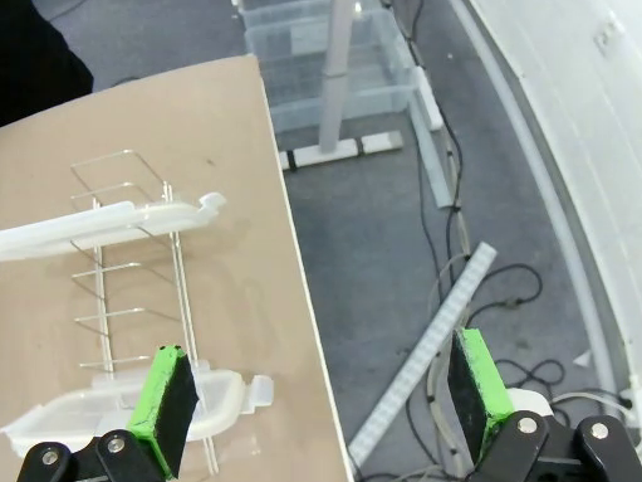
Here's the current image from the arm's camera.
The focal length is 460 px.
(1) Quick one: depth of the point at (279, 61), in m? Roughly is fine.
Solution: 1.7 m
(2) Tell me the distance from the viewpoint to the point at (405, 325). Use m. Roughly is fine.
Solution: 1.4 m
(3) Which one is less deep in the scene, the point at (106, 47) or the point at (436, 276)?
Solution: the point at (436, 276)
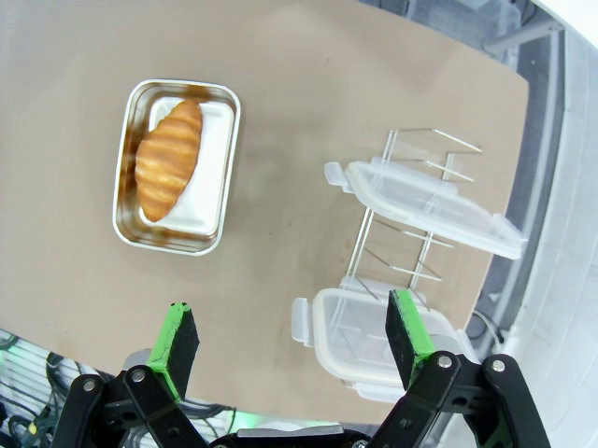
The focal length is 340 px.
(4) Quick one: depth of the point at (542, 120), in m? Roughly is fine.
Solution: 1.3 m
(5) Tell me the distance from the viewpoint to the croissant at (167, 158). Use m. Roughly is fine.
Solution: 0.3 m
(6) Which one is less deep in the scene, the point at (323, 199) or the point at (590, 195)?
Solution: the point at (323, 199)
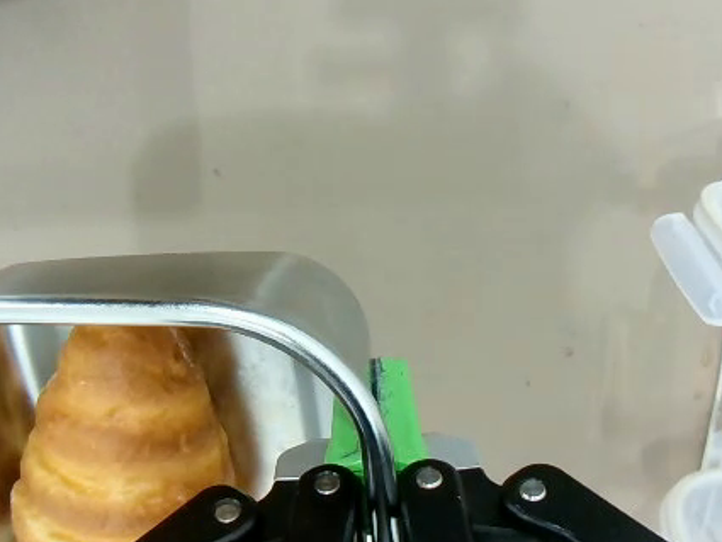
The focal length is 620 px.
(7) Quick one: depth of the point at (687, 447), in m? Roughly is fine.
Solution: 0.3 m
(8) Tell me the distance from the viewpoint to the point at (513, 12). Use m. Roughly is fine.
Solution: 0.3 m
(9) Which one is less deep in the scene, the point at (629, 48) or the point at (313, 486)?
Solution: the point at (313, 486)
